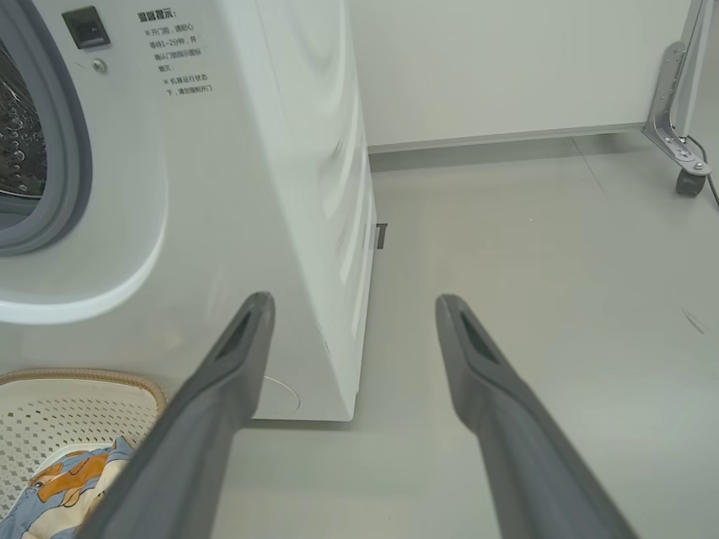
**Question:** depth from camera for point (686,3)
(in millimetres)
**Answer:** About 764 millimetres.

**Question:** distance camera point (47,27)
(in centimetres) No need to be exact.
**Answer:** 25 centimetres, roughly.

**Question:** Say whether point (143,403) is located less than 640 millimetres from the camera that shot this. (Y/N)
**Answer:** Y

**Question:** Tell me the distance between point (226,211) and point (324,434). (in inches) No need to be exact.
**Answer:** Estimated: 14 inches.

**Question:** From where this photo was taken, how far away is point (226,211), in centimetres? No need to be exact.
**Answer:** Roughly 30 centimetres.

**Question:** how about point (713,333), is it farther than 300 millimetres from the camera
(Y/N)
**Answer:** Y

